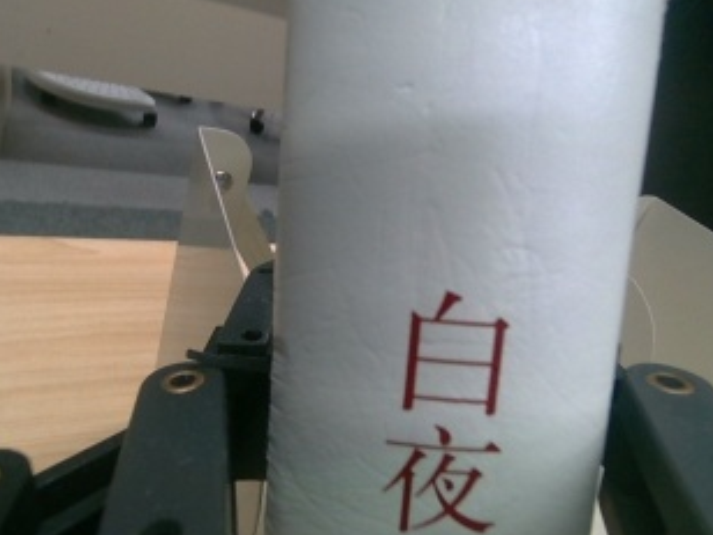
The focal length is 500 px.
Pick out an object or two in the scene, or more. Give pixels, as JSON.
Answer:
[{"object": "pale plate", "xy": [221, 223]}]

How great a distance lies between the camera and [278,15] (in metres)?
1.30

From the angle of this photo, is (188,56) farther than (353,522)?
Yes

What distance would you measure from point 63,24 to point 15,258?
3.573ft

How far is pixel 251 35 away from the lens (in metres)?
1.31

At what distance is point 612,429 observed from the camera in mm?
73

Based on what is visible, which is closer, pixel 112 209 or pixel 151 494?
pixel 151 494

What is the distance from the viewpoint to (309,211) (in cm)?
6.0

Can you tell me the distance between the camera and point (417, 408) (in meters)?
0.06

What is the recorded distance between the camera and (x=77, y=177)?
1.40 meters

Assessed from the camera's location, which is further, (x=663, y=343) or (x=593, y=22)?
(x=663, y=343)

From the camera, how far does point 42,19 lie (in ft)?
3.69

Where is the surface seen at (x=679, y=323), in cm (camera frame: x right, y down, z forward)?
(19.8, 3.4, 31.3)

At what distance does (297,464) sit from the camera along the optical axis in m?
0.07

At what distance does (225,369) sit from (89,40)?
1.39 metres

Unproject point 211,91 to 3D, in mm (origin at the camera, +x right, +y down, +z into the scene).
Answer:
(-400, -486, 1374)

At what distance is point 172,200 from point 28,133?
49.0 centimetres

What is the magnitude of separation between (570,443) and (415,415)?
0.02m
